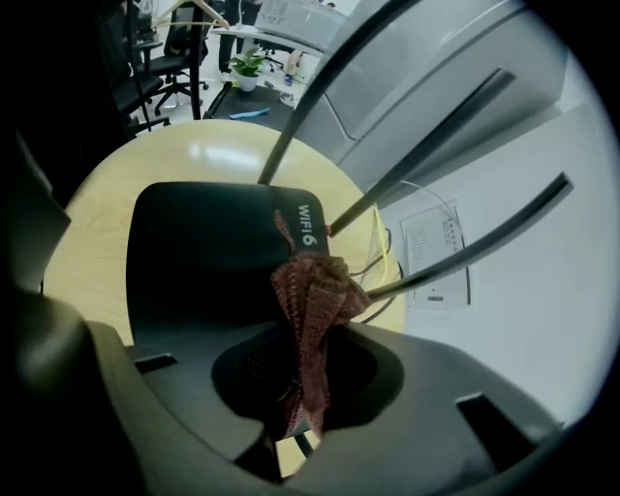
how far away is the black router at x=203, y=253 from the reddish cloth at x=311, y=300 Approx. 8.6 cm.
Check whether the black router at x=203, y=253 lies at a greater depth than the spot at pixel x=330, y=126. No.
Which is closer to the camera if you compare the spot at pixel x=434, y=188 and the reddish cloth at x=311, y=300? The reddish cloth at x=311, y=300.
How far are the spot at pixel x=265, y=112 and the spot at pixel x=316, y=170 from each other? Approx. 57.8 cm.
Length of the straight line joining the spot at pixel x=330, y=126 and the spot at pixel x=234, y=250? Approx. 49.6 cm.
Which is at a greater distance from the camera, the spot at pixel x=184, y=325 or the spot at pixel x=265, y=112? The spot at pixel x=265, y=112.
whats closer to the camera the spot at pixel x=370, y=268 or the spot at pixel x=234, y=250 The spot at pixel x=234, y=250.
